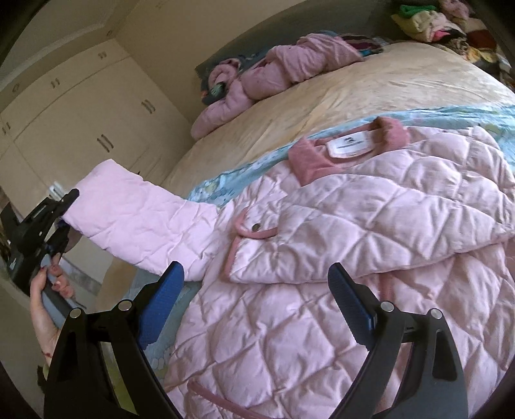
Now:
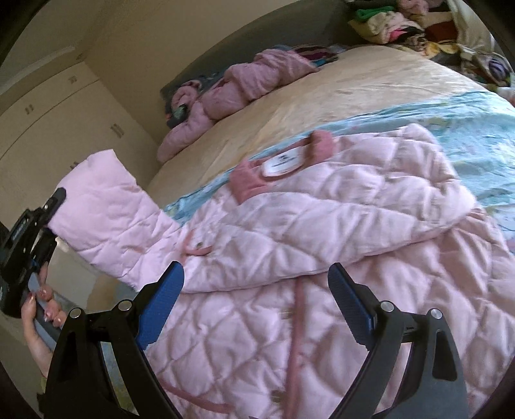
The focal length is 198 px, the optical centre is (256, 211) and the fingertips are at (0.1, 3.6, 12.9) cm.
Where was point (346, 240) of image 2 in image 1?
[439, 234]
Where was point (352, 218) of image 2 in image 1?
[443, 212]
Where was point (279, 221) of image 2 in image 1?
[366, 206]
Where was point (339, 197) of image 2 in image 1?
[424, 188]
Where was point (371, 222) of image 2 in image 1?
[460, 218]
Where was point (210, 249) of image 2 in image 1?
[274, 232]
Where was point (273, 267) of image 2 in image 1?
[364, 258]
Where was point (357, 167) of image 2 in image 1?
[438, 160]
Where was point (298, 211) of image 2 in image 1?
[386, 198]
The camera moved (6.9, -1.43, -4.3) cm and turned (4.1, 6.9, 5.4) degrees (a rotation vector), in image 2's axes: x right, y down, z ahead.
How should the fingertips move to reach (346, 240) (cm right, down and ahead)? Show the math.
Match in image 1: (439, 234)
Lens distortion: too large to triangulate
Estimated depth: about 18.9 cm
Right of the camera: about 9.3 cm
Down from the camera: about 3.0 cm
From the fingertips = (right, down, depth) - fingertips = (9.3, 3.0, 18.9) - (0.1, 3.6, 12.9) = (9.2, -0.6, 6.0) cm
Is that point where the fingertips would close? no
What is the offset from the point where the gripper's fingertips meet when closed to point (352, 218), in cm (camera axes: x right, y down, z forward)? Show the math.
Match in image 1: (443, 212)
Lens distortion: too large to triangulate
Estimated depth: about 20.1 cm
Right of the camera: about 10.7 cm
Down from the camera: about 0.8 cm
From the fingertips = (right, down, depth) - fingertips = (10.7, 0.8, 20.1) - (0.1, 3.6, 12.9) = (10.6, -2.8, 7.2) cm
Is that point where the fingertips would close? no
